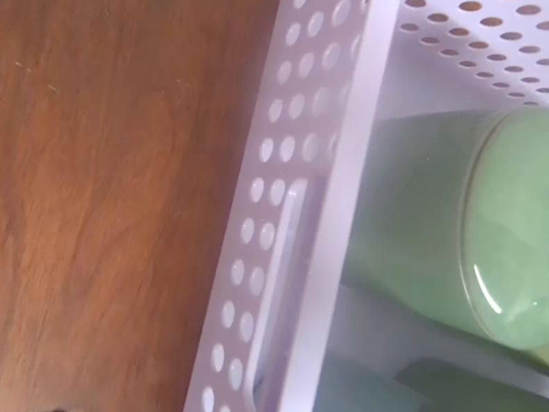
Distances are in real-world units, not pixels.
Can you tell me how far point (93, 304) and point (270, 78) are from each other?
0.11 metres

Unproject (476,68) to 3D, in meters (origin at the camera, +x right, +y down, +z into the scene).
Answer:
(0.109, -0.071, 0.257)

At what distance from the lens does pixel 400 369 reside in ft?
0.86

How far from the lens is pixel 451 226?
6.10 inches

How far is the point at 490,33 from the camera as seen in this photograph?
21.7 centimetres

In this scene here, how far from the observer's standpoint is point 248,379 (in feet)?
0.49

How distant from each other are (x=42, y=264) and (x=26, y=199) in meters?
0.02

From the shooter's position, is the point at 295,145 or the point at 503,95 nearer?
the point at 295,145

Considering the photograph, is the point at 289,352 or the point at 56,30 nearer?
the point at 289,352

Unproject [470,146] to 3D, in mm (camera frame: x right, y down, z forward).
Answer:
(63, -19, 156)

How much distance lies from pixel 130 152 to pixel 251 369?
3.32 inches

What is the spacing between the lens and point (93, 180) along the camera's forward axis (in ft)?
0.55

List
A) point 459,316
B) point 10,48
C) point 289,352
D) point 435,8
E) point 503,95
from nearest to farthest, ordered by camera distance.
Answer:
point 289,352
point 10,48
point 459,316
point 435,8
point 503,95

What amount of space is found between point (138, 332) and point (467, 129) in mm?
138

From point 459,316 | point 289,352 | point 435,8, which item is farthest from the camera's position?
point 435,8

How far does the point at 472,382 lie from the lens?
240 mm

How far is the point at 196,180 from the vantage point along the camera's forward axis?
189 mm

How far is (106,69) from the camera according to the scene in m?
0.17

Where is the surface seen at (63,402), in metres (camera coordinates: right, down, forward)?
(-0.076, 0.065, 0.169)

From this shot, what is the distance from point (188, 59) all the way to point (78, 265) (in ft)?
0.28

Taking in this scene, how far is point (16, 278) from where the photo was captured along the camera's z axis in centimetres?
15.7
